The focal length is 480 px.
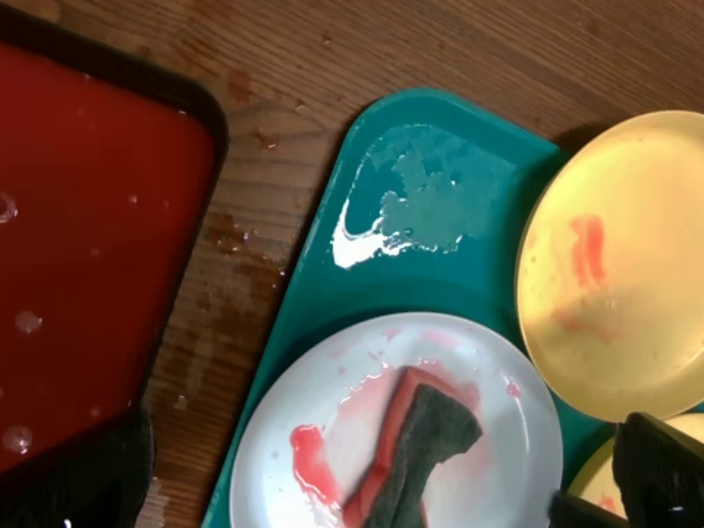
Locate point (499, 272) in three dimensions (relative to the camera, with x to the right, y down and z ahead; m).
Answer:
(0.088, 0.005, 0.278)

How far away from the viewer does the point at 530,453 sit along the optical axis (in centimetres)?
28.2

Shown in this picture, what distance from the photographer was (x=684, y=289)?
0.959ft

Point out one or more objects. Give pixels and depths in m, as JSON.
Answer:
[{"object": "dark sponge", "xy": [420, 449], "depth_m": 0.245}, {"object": "red tray", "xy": [34, 220], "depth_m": 0.230}, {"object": "light blue plate", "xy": [341, 396], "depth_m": 0.262}]

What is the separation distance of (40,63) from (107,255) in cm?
9.1

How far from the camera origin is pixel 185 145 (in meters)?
0.239

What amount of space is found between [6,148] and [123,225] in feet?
0.191

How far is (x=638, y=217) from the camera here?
27.8 cm

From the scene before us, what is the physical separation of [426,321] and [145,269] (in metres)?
0.145

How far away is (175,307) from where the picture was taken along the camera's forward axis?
0.807 ft

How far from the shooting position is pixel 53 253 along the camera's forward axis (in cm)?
23.2

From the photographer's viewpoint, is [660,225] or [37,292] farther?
[660,225]

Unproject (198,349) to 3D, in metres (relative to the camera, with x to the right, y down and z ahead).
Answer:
(-0.078, 0.044, 0.251)

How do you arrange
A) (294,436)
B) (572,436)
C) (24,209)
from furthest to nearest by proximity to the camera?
(572,436) → (294,436) → (24,209)

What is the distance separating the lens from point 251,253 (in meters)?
0.253

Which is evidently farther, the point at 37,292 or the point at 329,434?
the point at 329,434

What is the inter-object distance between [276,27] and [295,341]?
0.537ft

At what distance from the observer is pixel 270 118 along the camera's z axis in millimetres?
250
